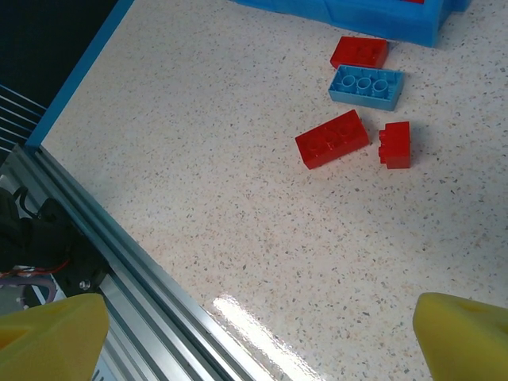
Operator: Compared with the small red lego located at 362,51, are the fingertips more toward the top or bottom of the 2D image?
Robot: bottom
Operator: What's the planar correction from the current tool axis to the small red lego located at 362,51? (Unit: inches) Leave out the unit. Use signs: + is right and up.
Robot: 4.2, 2.5
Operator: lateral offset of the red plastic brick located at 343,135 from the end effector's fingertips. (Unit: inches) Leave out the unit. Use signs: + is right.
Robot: 3.2
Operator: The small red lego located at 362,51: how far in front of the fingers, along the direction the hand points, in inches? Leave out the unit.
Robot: 10.9
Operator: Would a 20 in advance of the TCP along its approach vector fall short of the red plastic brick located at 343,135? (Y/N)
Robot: N
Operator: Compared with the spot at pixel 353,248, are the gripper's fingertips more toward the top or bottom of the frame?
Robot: bottom
